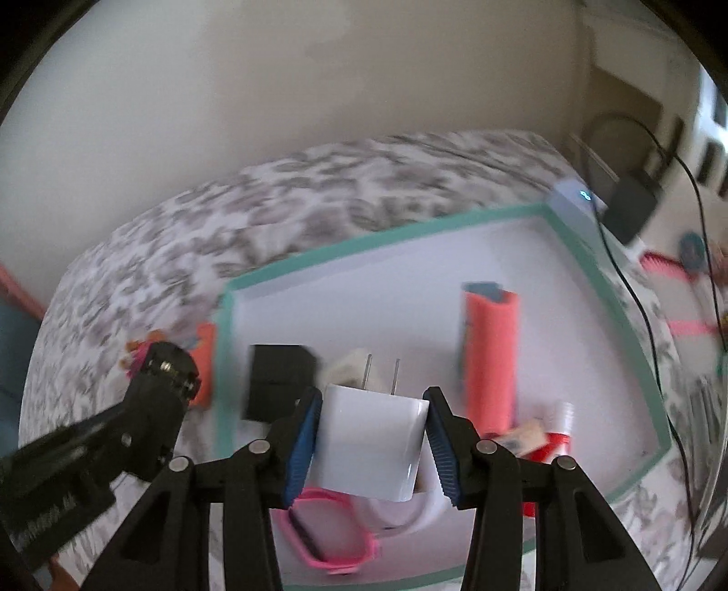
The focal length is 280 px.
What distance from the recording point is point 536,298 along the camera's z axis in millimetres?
190

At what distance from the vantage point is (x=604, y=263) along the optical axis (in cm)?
19.4

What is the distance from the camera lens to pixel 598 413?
13.9 centimetres

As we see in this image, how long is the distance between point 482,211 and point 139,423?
0.260 m

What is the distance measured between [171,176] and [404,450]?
598 mm

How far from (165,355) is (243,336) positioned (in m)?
0.106

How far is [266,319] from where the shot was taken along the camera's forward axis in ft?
0.723

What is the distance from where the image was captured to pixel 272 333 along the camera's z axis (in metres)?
0.213

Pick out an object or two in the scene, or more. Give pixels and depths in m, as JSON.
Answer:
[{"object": "black cube-shaped block", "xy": [278, 384], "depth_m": 0.161}, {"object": "red-and-white tube", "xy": [562, 430], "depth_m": 0.127}, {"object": "small tan block", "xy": [523, 437], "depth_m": 0.118}, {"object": "coral-and-blue plastic case", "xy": [489, 355], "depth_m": 0.109}, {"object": "cream-coloured plug", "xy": [348, 364], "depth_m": 0.159}]

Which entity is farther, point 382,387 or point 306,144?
point 306,144

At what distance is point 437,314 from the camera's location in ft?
0.647

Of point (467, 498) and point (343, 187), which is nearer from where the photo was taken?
point (467, 498)

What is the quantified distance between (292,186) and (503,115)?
0.366 meters

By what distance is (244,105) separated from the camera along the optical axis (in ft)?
1.034

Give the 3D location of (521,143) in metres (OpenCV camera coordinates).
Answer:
(0.226, -0.261, 0.308)

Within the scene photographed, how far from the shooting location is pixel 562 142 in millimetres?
350

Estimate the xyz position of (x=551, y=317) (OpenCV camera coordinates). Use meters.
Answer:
(0.138, -0.002, 0.180)

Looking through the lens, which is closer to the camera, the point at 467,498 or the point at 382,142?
the point at 467,498
